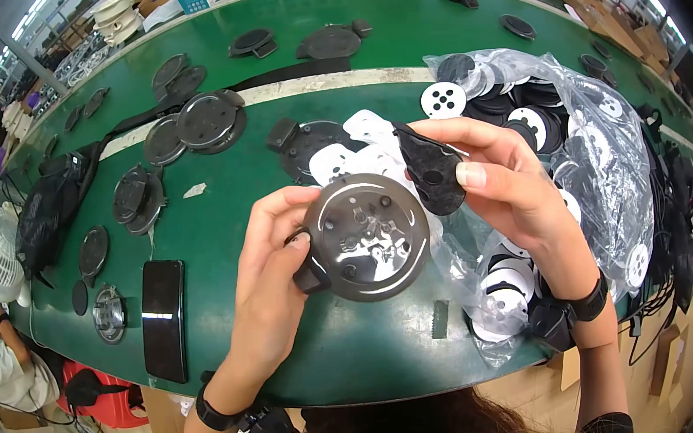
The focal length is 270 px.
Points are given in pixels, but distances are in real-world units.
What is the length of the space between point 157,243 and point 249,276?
9.67 inches

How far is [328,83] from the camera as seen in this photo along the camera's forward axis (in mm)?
357

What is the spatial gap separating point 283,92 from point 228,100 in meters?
0.082

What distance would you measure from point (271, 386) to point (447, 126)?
0.975ft

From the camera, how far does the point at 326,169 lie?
28.7cm

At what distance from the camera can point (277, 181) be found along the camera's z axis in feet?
1.024

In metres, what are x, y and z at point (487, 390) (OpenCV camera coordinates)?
(0.509, 0.596, 0.703)

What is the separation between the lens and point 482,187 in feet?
0.417

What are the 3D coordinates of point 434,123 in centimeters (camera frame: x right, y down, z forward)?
(5.4, -5.7, 15.3)

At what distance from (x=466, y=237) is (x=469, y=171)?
0.454 ft

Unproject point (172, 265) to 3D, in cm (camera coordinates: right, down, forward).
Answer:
(-21.3, 5.7, 27.6)

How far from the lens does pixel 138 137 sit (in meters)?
0.361

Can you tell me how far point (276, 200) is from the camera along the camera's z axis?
173 mm

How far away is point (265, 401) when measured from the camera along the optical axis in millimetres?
213

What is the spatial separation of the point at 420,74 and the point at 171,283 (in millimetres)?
449

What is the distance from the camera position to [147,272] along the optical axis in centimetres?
27.5

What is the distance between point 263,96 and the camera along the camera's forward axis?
358mm
